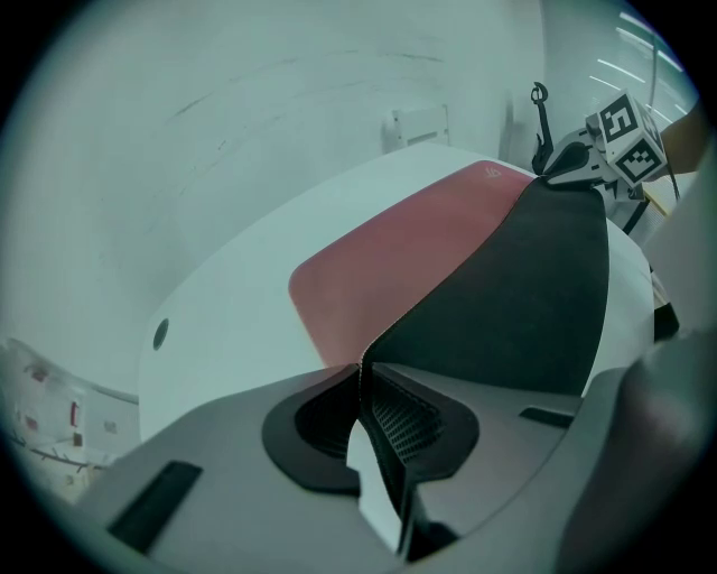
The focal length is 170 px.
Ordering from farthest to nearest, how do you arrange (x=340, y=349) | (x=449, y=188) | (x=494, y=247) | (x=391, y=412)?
1. (x=449, y=188)
2. (x=494, y=247)
3. (x=340, y=349)
4. (x=391, y=412)

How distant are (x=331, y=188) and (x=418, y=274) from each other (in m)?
0.260

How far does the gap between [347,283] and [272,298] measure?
0.299 ft

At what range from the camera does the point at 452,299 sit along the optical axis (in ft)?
0.441

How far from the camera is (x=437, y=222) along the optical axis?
0.179 m

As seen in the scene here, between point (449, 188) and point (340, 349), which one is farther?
point (449, 188)

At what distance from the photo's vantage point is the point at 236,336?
16.1 centimetres

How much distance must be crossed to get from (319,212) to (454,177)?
229mm

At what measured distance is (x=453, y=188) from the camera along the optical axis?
0.212 metres

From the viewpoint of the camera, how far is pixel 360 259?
17.3 centimetres

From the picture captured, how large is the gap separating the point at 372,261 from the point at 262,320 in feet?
0.435

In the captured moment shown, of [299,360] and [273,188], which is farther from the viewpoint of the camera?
[273,188]

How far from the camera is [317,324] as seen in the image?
14.3 cm

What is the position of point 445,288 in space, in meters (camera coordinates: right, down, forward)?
(0.072, 0.004, 0.138)

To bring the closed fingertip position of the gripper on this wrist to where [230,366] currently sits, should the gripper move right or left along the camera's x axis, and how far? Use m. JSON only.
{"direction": "left", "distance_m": 0.148}

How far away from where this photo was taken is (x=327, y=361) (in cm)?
12.3

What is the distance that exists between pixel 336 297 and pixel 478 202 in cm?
21.8

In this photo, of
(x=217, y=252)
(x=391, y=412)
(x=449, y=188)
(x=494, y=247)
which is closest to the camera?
(x=391, y=412)

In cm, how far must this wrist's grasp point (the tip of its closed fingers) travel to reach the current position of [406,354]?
2.8

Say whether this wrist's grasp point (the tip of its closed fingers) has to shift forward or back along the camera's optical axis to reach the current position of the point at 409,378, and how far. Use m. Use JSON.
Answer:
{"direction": "back", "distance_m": 0.026}

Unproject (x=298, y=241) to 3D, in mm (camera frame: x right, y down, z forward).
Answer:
(-89, -61, 226)

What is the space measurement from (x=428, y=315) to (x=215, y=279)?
32.0 cm

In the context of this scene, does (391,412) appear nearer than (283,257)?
Yes

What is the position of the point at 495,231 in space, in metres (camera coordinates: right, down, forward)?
(0.149, -0.059, 0.155)

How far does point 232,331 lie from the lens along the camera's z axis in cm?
16.7

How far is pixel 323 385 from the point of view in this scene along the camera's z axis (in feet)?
0.257

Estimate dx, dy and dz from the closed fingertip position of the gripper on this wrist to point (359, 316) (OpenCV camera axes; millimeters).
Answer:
(-10, -27, 28)
